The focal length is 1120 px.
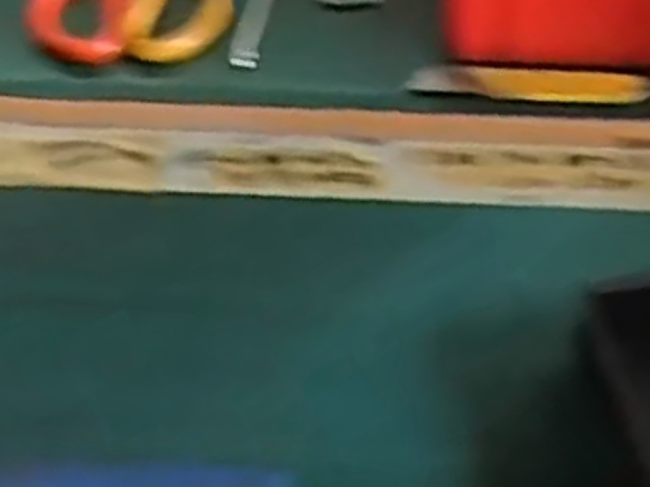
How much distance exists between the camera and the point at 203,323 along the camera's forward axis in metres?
0.952

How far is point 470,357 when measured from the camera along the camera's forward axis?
2.910 ft

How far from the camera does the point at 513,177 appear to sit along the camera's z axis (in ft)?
1.704

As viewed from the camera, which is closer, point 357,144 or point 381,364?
point 357,144

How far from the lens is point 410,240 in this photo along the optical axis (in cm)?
89.6

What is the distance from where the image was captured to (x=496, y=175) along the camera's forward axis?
52.0cm

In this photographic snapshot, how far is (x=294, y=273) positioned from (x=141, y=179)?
1.296ft

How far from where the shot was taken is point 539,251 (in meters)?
0.865

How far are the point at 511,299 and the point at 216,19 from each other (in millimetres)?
411

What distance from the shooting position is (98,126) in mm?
532

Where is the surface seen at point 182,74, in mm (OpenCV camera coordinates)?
(-67, -80, 533)

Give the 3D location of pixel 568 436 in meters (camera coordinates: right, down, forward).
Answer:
(0.191, 0.152, 0.871)

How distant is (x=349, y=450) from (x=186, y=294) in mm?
194

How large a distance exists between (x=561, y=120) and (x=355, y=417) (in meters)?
0.458

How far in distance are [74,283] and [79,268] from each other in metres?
0.016

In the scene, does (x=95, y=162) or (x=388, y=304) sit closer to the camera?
(x=95, y=162)

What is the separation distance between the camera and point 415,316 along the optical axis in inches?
35.46

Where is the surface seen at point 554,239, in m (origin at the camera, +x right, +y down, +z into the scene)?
(0.179, -0.003, 0.862)

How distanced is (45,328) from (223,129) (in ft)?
1.736

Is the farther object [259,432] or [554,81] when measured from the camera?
[259,432]

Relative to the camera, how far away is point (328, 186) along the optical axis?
0.535 m
